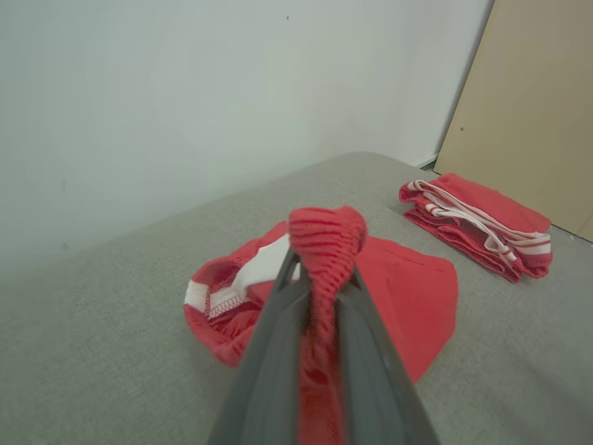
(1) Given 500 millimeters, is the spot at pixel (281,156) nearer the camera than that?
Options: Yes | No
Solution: No
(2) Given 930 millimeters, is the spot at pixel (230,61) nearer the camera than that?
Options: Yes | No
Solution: Yes
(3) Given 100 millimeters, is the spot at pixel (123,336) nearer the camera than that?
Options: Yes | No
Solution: No
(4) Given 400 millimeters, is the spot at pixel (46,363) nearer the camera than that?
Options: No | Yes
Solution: Yes
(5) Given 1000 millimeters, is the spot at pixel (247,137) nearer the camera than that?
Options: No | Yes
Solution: Yes
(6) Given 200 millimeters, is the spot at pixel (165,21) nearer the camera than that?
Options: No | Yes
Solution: No
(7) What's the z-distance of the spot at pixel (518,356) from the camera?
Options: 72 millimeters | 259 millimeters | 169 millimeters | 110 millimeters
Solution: 259 millimeters
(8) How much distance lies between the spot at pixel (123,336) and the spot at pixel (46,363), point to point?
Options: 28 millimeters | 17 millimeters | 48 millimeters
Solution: 48 millimeters
